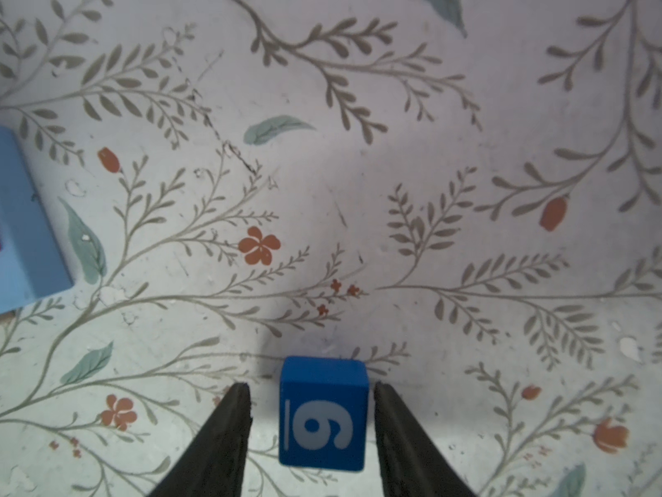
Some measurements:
Does the blue cube at pixel (324, 389) measure wider than 0.01 m across? (yes/no)
Yes.

